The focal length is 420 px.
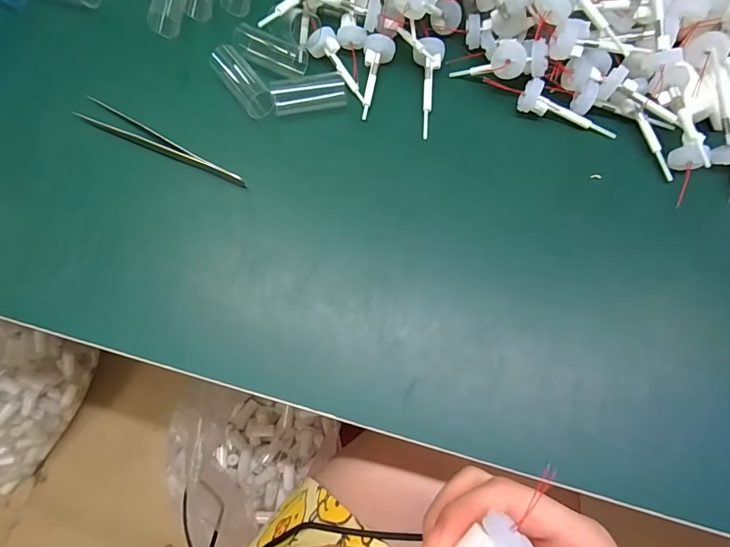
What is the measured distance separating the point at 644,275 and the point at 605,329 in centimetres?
4.4

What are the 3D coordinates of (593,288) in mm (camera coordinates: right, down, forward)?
(134, 9, 245)

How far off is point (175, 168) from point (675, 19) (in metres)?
0.323

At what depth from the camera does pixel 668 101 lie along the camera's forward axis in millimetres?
259

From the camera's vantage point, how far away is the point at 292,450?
0.773 metres

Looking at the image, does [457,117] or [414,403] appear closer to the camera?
[414,403]

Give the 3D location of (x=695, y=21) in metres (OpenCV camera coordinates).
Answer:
(0.203, -0.155, 0.257)

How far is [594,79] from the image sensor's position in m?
0.263

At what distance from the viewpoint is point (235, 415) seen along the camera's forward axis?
790 millimetres

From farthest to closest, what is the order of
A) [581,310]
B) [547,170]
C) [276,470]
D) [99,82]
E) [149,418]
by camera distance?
[149,418], [276,470], [99,82], [547,170], [581,310]

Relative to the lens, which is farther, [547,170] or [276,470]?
[276,470]

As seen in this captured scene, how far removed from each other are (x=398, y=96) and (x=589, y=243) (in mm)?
155

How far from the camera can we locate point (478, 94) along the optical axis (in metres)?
0.282

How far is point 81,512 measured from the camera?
36.02 inches

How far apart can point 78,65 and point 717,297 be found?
0.451 m

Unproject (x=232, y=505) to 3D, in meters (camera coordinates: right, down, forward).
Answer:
(-0.169, 0.296, 0.533)

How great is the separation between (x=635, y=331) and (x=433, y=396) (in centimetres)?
12.2

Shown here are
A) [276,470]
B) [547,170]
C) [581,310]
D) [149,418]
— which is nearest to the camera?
[581,310]

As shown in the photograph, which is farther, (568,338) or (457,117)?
(457,117)

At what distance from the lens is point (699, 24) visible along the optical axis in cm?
25.9

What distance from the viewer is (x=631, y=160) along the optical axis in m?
0.265

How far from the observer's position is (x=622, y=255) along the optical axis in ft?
0.821

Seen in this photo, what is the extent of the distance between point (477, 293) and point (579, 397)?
0.252ft
